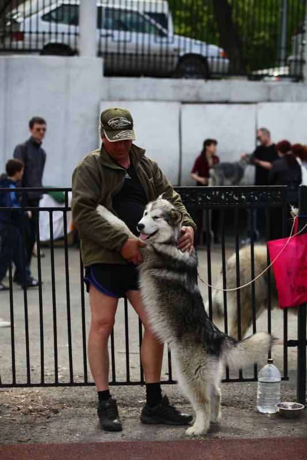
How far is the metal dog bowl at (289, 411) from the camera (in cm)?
806.0
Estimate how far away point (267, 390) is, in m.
8.265
